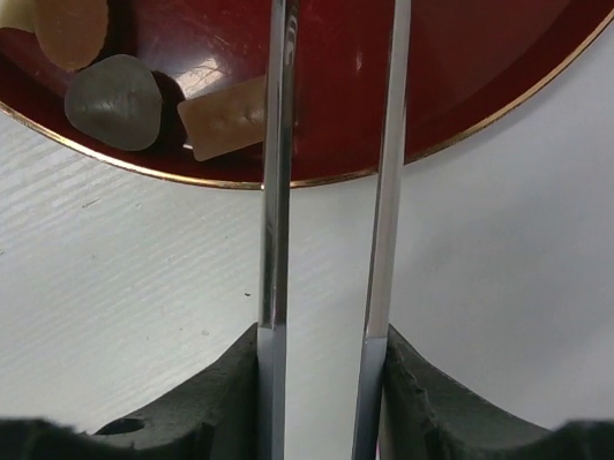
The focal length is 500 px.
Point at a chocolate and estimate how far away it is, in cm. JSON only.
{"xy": [222, 117], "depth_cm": 17.4}
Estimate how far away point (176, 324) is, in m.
0.210
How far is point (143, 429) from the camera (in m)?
0.071
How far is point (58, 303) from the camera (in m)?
0.207
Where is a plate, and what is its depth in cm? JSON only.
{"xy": [493, 45], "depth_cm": 18.5}
